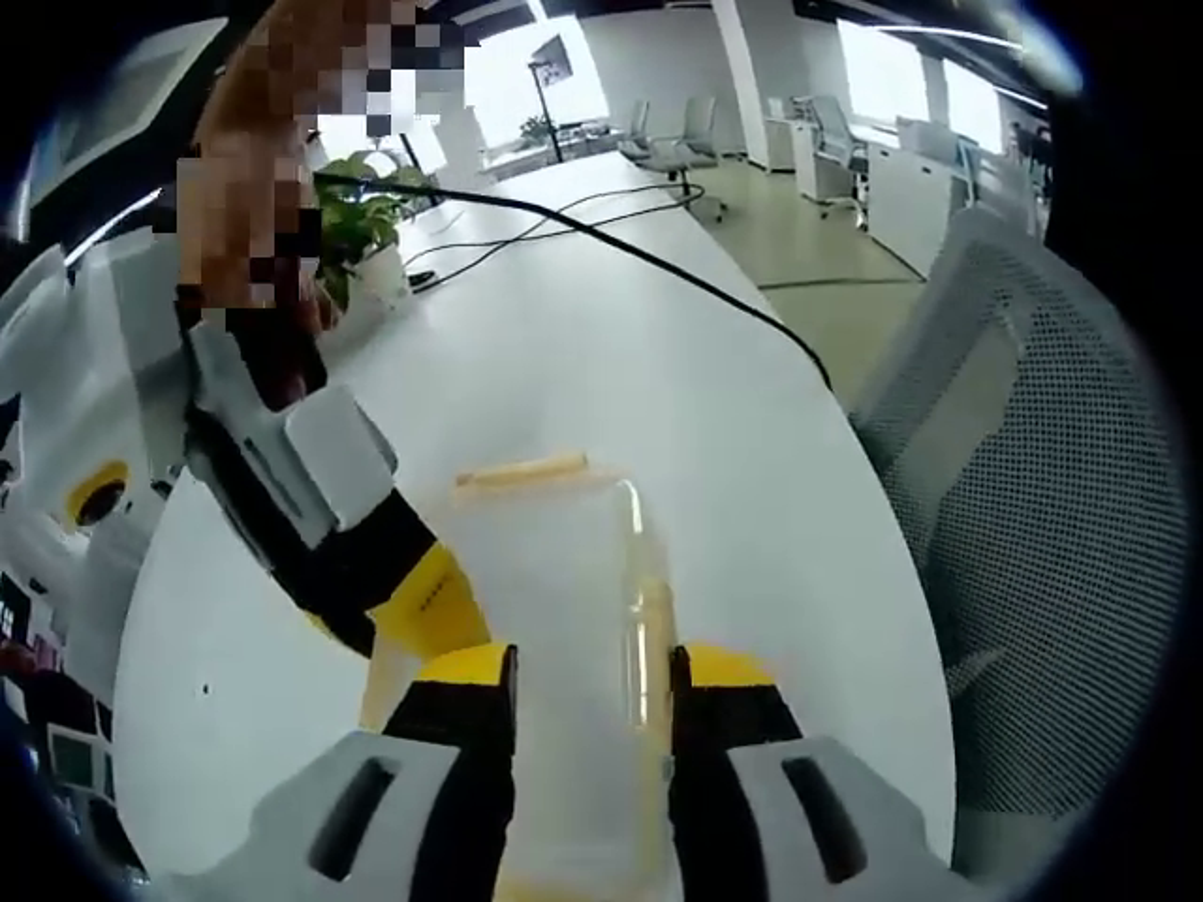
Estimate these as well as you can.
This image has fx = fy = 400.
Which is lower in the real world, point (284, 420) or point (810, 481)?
point (810, 481)
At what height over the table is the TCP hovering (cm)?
7
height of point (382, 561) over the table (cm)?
13
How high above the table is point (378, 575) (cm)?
13
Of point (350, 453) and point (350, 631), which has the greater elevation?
point (350, 453)
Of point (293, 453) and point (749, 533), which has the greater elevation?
point (293, 453)
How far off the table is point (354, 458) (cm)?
15
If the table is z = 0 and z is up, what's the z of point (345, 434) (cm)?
16
